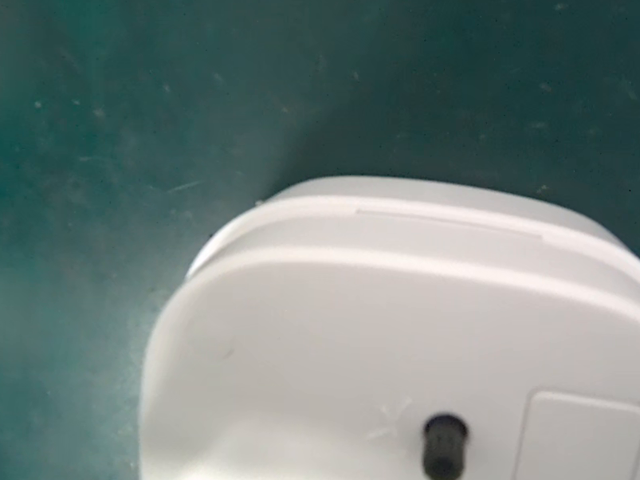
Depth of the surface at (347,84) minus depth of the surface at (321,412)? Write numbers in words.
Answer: twenty-seven millimetres
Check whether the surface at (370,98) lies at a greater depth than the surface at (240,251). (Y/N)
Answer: Y
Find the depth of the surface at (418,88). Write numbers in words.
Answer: one hundred six millimetres
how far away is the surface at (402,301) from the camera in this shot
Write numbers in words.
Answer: seventy-six millimetres
